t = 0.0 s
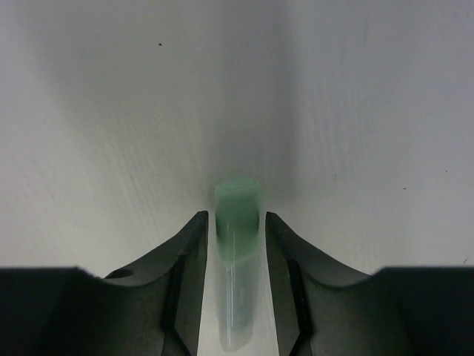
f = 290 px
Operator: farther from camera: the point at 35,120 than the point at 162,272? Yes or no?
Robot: yes
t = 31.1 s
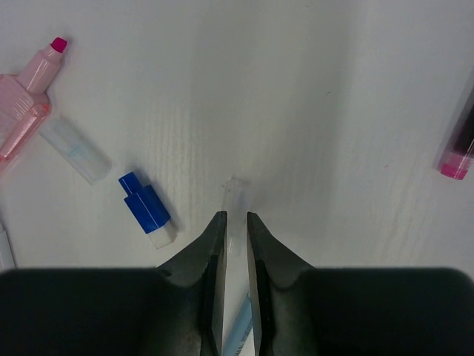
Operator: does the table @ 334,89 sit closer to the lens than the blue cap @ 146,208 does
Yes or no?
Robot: yes
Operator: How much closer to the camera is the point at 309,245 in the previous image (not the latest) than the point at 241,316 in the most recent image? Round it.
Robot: 7 cm
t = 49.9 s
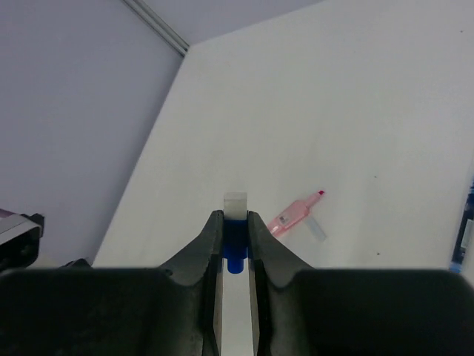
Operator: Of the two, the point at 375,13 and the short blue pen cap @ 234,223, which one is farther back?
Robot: the point at 375,13
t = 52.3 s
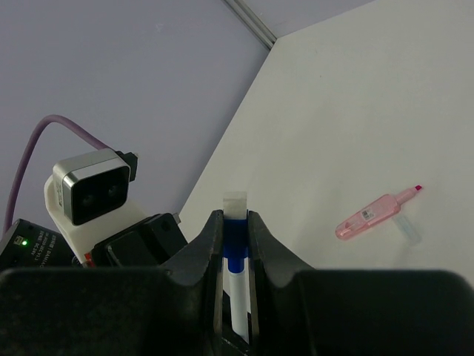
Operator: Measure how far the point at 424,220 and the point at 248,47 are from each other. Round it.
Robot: approx. 68 cm
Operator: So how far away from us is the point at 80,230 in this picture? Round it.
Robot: approx. 19 cm
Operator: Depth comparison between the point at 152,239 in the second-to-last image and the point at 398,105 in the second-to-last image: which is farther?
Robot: the point at 152,239 in the second-to-last image
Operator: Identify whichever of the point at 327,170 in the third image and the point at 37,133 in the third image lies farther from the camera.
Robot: the point at 37,133 in the third image
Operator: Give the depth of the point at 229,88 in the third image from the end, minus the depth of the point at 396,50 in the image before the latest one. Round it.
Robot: -29 cm
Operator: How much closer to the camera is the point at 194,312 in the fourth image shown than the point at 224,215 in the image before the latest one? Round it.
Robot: 9 cm
